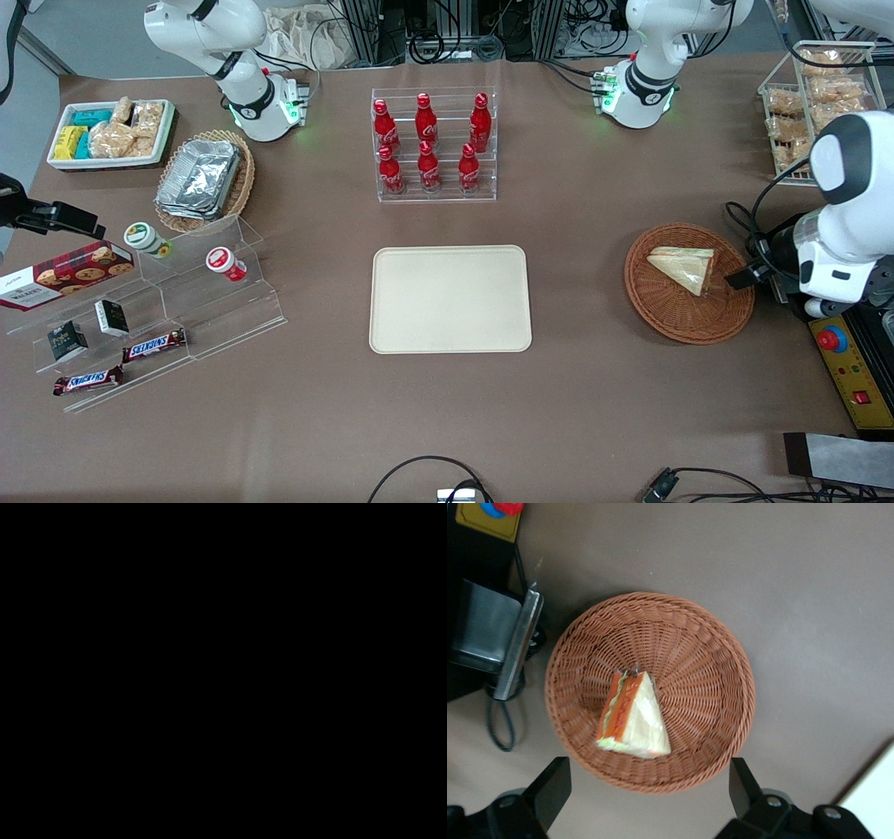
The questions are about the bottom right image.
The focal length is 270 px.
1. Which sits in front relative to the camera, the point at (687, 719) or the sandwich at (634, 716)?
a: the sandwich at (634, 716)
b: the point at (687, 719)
a
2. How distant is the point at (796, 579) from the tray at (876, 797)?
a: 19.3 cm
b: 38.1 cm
b
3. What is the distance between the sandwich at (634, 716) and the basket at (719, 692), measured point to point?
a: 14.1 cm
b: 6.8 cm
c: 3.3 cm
a
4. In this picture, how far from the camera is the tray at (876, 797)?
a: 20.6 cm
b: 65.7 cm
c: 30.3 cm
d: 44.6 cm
d
